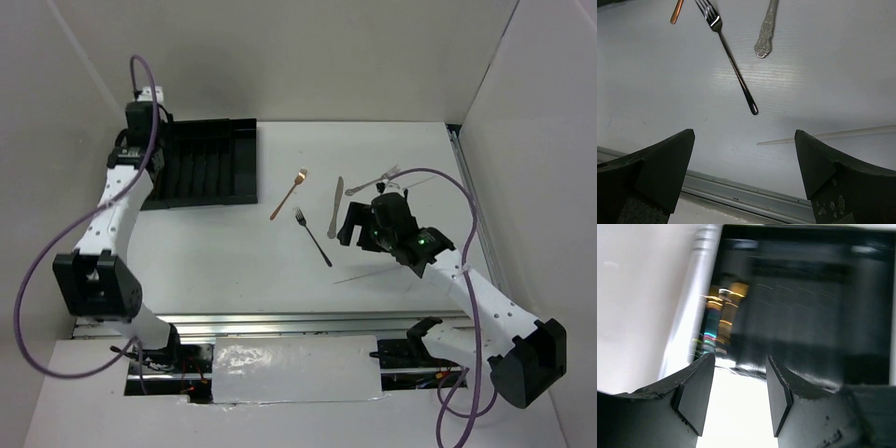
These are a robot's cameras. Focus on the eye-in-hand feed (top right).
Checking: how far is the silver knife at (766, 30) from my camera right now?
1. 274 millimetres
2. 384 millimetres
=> 1
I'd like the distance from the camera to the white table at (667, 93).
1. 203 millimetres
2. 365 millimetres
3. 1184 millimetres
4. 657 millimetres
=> 2
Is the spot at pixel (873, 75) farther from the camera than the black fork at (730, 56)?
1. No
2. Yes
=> 1
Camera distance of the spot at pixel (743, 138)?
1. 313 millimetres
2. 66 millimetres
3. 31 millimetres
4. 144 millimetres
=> 1
